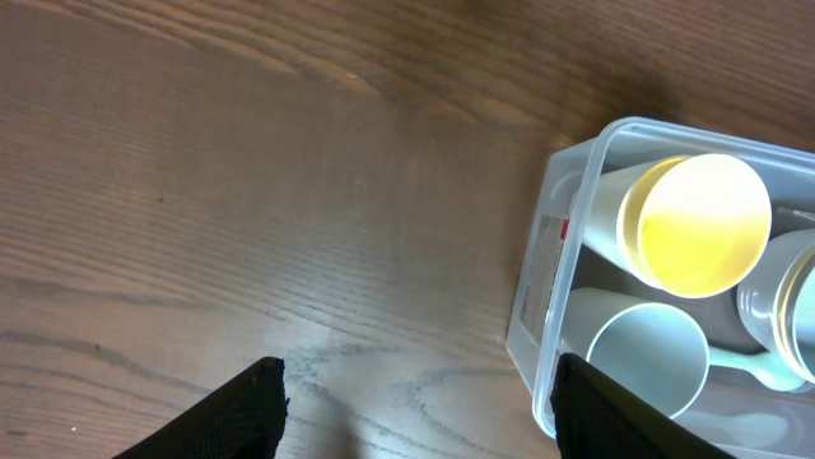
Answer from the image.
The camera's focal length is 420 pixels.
Question: Give a pixel on a yellow cup, and its distance along the optical axis in cm.
Answer: (694, 223), 23 centimeters

